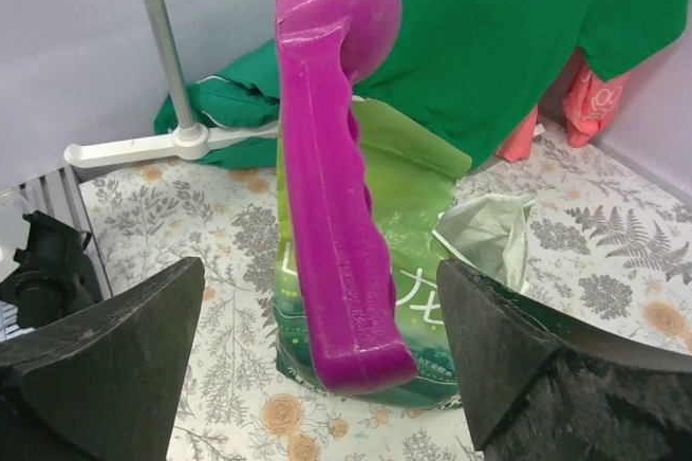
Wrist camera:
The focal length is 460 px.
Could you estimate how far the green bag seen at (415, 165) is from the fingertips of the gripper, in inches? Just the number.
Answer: 6.7
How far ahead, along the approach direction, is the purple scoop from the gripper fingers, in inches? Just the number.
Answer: 2.8
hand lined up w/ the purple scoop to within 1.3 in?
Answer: No.
